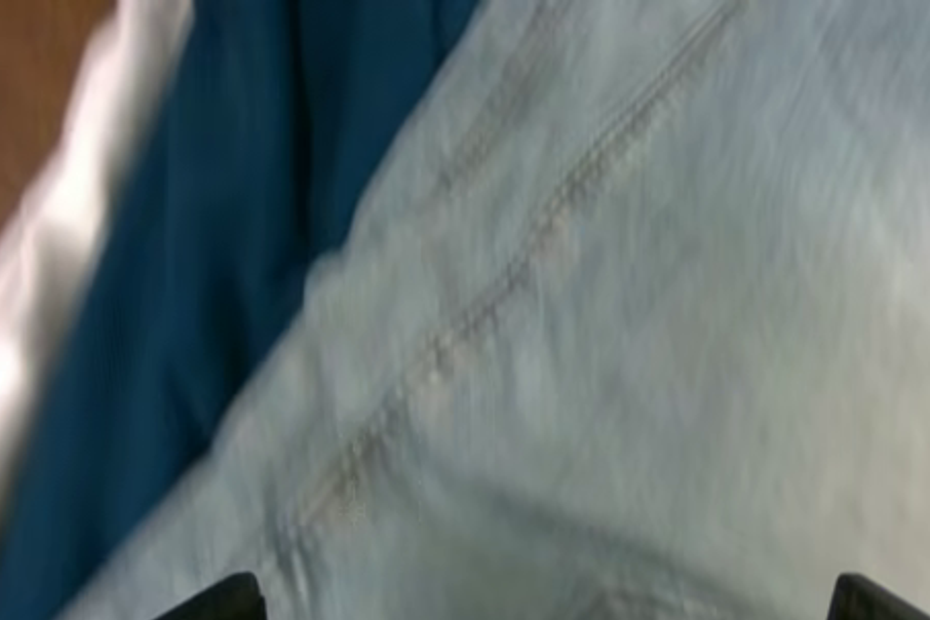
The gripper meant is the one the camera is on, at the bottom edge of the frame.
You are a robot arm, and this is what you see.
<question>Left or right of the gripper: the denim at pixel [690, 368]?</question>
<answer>right</answer>
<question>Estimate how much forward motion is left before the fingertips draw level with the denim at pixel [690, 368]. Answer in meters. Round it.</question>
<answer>0.08</answer>
